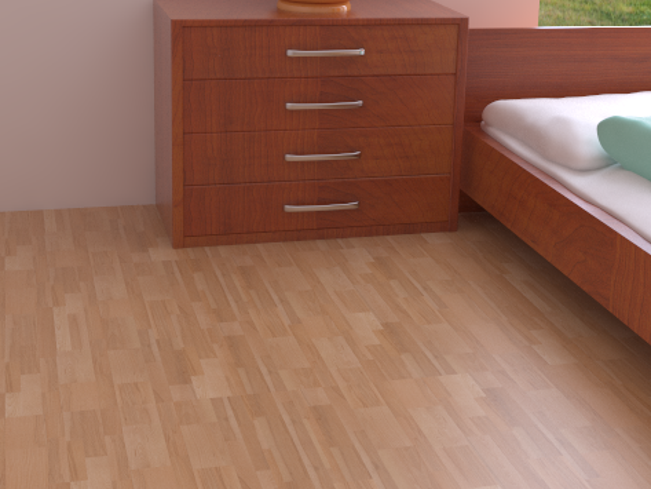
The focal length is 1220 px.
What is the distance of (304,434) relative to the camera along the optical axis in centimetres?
234

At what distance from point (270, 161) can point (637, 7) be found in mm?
3430

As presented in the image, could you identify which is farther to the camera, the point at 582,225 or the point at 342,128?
the point at 342,128

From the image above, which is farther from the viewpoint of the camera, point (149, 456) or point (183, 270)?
point (183, 270)

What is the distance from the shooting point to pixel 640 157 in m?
2.90

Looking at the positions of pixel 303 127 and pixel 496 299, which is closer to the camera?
pixel 496 299

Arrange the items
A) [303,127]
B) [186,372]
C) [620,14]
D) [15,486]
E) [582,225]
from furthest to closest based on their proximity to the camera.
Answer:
[620,14] → [303,127] → [582,225] → [186,372] → [15,486]

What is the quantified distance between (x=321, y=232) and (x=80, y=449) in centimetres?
127

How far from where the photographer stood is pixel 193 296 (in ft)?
9.81

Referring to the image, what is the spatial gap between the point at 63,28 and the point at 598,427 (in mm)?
1919

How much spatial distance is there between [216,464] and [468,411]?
0.53 m

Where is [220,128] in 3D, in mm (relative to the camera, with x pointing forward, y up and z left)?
(3240, 307, 277)

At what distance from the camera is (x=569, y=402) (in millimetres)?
2488

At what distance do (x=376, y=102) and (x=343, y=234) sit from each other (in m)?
0.38

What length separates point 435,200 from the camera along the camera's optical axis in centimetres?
346

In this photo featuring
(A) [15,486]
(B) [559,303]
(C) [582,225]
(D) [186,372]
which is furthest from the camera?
(B) [559,303]

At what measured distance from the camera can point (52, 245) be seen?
3316 millimetres

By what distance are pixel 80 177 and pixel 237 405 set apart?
1.38 meters

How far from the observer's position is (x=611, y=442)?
7.65 feet

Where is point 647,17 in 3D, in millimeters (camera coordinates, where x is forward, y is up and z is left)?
(6111, 1159, -1647)

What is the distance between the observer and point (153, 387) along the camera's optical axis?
8.27ft

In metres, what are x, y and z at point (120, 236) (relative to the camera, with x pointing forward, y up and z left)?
(3.40, 0.02, 0.56)

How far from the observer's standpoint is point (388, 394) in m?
2.51
